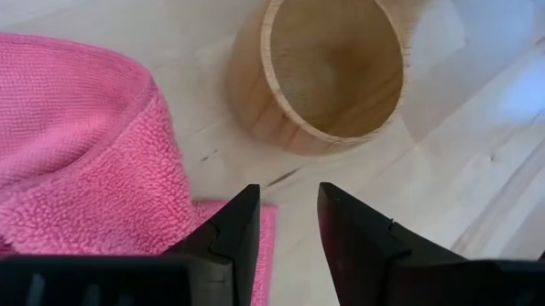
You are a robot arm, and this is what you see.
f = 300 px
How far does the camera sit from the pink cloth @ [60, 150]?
0.130 m.

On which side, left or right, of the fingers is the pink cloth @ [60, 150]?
Left.

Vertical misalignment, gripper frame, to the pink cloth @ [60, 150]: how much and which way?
0.008 m up.

